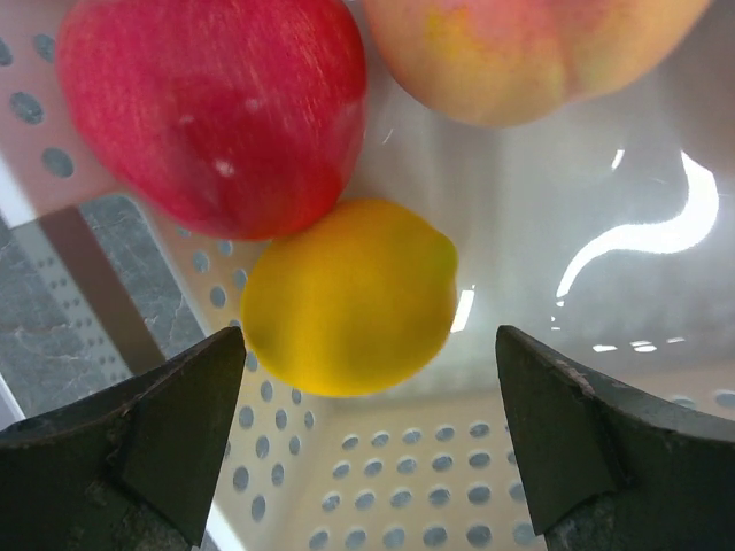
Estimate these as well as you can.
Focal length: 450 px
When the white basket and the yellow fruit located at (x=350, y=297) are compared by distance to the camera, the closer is the yellow fruit.
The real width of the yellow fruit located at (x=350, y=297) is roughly 7.3 centimeters.
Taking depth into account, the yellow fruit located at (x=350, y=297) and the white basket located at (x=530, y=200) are 7.8 centimeters apart.
